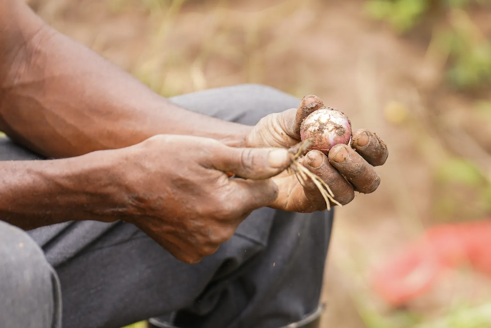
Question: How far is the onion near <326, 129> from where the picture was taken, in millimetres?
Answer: The camera is 705 millimetres from the onion near <326, 129>.

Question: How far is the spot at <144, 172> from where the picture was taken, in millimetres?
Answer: The camera is 650 millimetres from the spot at <144, 172>.

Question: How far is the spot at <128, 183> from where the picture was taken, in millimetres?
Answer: The camera is 653 millimetres from the spot at <128, 183>.

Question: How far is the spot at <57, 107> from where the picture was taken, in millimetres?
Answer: The camera is 787 millimetres from the spot at <57, 107>.

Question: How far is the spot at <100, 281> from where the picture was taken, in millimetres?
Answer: The camera is 713 millimetres from the spot at <100, 281>.

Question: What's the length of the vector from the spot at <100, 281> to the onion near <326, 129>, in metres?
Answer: Around 0.240 metres.

